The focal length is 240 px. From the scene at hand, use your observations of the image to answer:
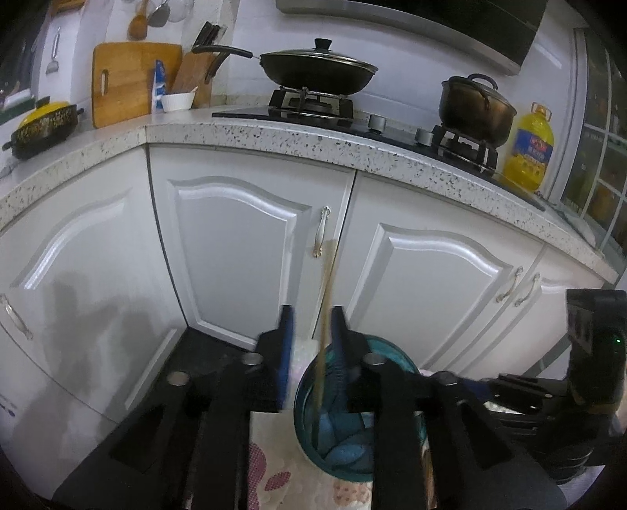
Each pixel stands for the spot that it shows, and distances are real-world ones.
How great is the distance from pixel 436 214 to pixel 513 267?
0.240 metres

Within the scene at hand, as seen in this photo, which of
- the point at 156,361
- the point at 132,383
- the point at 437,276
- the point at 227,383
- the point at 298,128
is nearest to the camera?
the point at 227,383

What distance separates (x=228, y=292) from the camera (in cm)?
61.5

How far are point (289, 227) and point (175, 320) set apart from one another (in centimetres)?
56.2

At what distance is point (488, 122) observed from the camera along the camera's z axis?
40.2cm

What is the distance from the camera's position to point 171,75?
0.556m

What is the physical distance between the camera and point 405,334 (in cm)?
56.2

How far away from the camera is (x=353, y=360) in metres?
0.082

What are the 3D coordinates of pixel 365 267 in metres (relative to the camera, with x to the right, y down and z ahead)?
(0.108, 0.022, 0.470)

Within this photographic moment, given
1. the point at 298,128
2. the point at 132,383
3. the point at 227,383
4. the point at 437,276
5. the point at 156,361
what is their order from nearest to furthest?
the point at 227,383 → the point at 298,128 → the point at 437,276 → the point at 132,383 → the point at 156,361

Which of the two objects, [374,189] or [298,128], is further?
[374,189]

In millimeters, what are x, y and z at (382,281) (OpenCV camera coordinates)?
(148, 50, 479)

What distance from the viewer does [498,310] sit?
0.454 m

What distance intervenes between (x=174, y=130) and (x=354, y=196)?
353mm

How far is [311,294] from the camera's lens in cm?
54.4

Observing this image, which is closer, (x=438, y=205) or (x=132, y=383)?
(x=438, y=205)

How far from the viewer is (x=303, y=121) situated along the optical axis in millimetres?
395

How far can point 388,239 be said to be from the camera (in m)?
0.424

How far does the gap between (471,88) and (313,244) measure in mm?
530

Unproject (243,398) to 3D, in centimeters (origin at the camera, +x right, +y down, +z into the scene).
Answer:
(-2.0, 4.3, 6.3)

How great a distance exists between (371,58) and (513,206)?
722mm

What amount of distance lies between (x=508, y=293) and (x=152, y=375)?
101.5 cm

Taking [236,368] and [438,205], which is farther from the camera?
[438,205]
